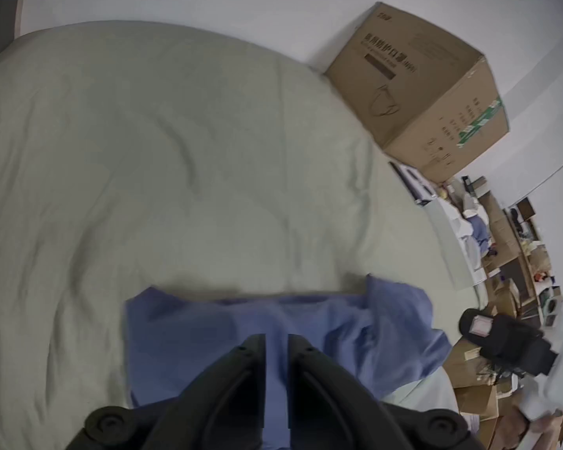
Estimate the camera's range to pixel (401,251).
Roughly 40.2cm
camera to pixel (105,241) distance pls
Roughly 16.4cm
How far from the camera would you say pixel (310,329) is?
Roughly 20.5cm
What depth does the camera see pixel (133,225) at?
Roughly 18.7cm
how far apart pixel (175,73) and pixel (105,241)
Roughly 38.4cm
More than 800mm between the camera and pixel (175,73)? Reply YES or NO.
NO
